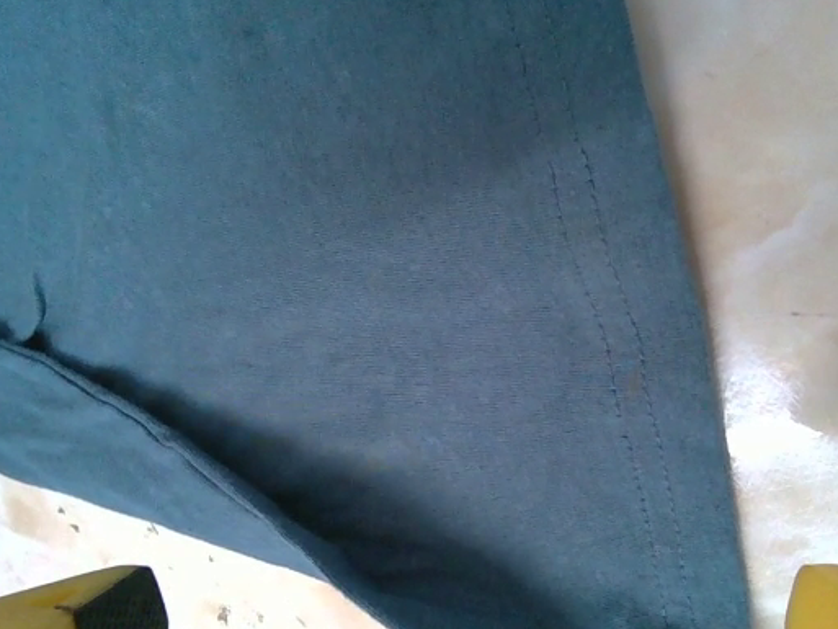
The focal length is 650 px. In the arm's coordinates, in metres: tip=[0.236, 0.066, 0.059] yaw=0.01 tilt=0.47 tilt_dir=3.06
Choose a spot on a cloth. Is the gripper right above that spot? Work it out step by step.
Cloth: at (320, 283)
Going straight down, the gripper lands at: (582, 438)
Gap right in the image ≈ -0.064 m
Gap up in the image ≈ 0.026 m
Image right, in the arm's axes = (cos(yaw), sin(yaw)) = (cos(0.01), sin(0.01)) = (1.000, 0.010)
Image up, in the arm's axes = (-sin(yaw), cos(yaw)) = (-0.010, 1.000)
Move = gap right × image right + gap up × image up = -0.064 × (1.000, 0.010) + 0.026 × (-0.010, 1.000) = (-0.064, 0.025) m
Target = tip + move = (0.236, 0.066) + (-0.064, 0.025) = (0.172, 0.091) m
Length of the move = √((-0.064)² + 0.025²) = 0.069 m
Lined up (within 0.02 m)? 0.069 ≥ 0.02, so no
